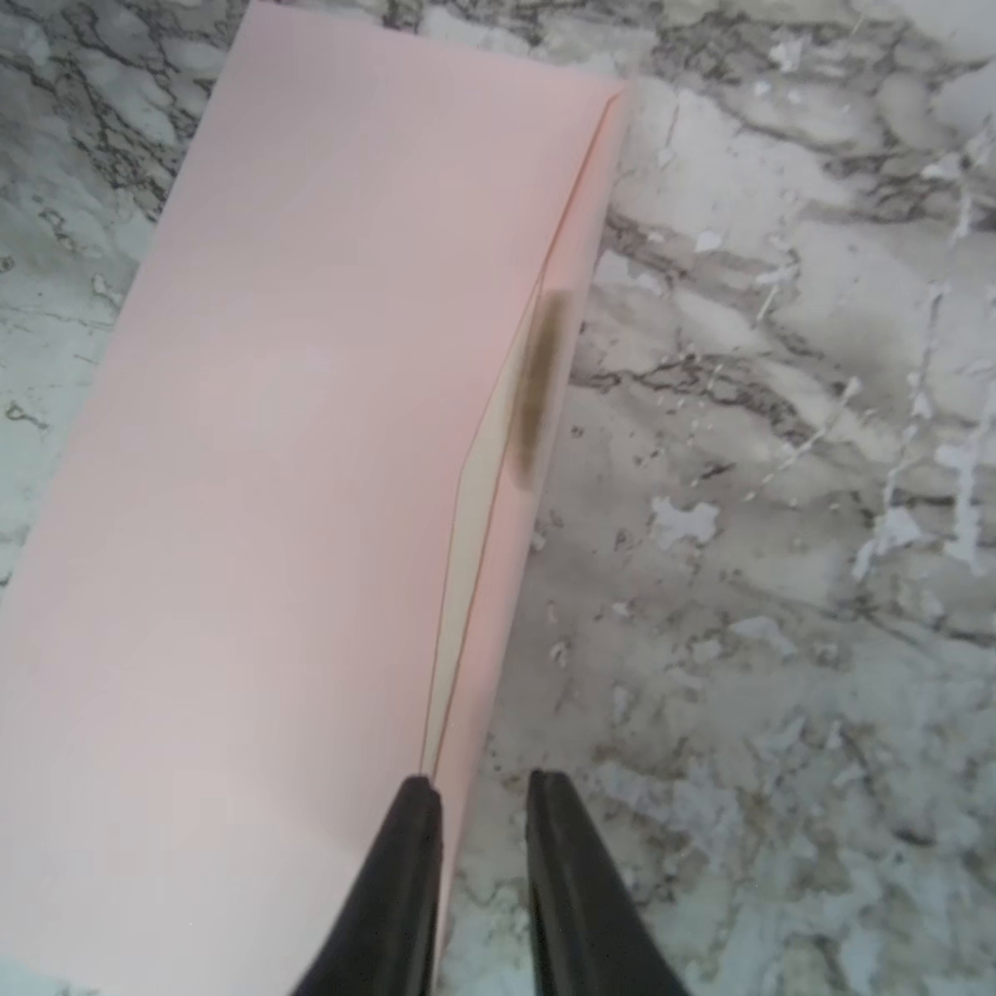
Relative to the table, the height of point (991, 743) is 0 centimeters.
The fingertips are 2 centimeters off the table.
